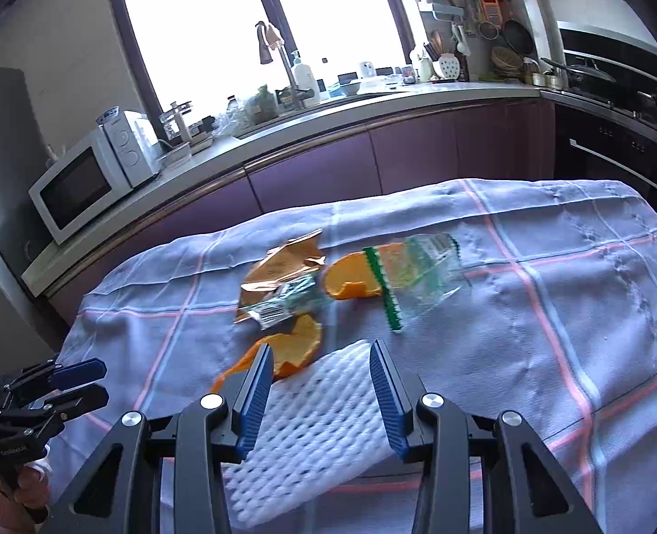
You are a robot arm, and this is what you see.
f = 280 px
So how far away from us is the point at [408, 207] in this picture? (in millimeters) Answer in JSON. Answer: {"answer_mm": 291}
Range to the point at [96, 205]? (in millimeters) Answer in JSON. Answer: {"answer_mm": 617}
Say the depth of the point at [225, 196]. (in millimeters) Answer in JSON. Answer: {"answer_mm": 622}
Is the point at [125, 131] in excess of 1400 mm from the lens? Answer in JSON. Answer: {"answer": false}
